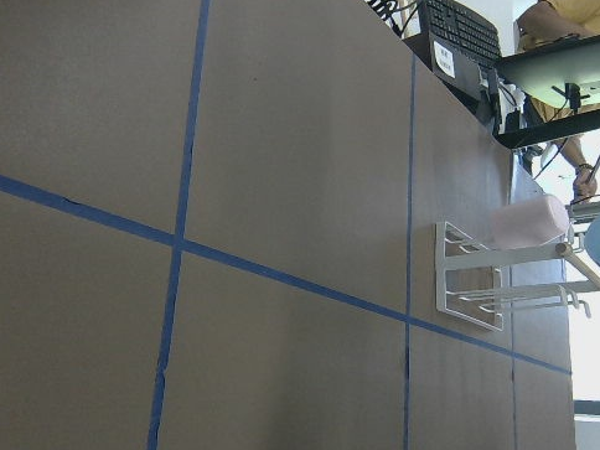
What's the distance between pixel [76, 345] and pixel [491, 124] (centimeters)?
About 113.4 cm apart.

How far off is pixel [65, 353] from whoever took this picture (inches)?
The camera is 14.6 in from pixel [65, 353].

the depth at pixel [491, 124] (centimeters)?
I'd say 130.8 cm.

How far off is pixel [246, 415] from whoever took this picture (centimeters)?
Roughly 49.6 cm.

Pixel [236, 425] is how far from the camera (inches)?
Around 19.1 in.

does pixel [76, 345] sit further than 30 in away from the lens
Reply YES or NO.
NO

